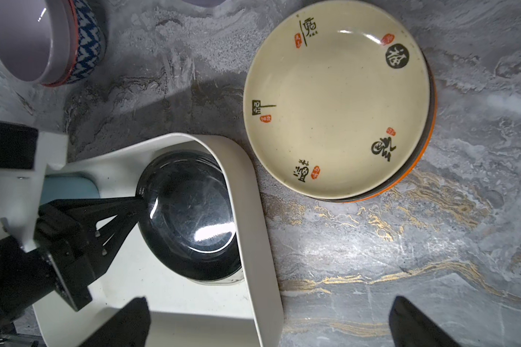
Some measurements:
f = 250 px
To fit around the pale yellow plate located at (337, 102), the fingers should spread 15.9 centimetres.
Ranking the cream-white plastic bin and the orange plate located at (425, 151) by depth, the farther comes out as the cream-white plastic bin.
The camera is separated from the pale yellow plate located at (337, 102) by 22.4 centimetres.
